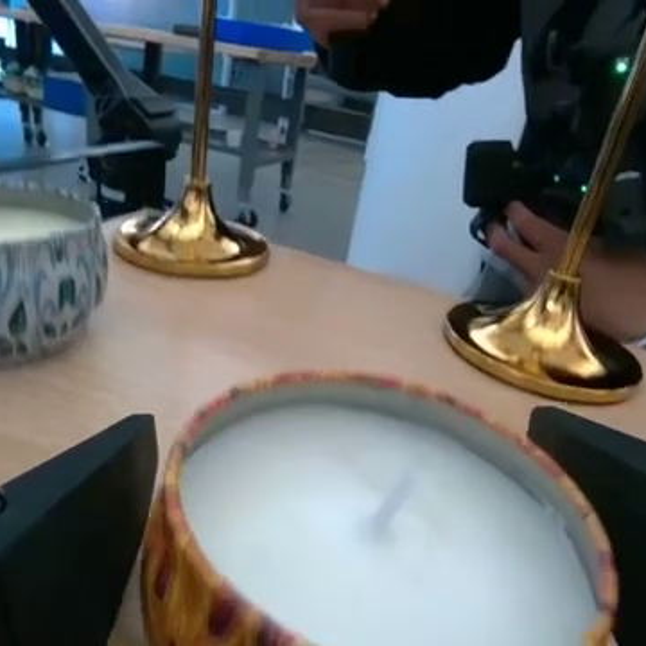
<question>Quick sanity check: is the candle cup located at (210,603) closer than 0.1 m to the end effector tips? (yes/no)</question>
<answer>Yes</answer>
